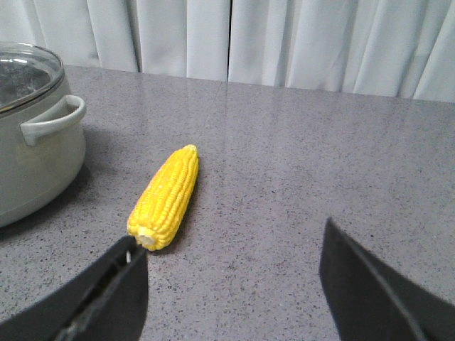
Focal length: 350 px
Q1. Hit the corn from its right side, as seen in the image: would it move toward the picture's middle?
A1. No.

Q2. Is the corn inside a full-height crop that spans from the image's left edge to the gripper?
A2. Yes.

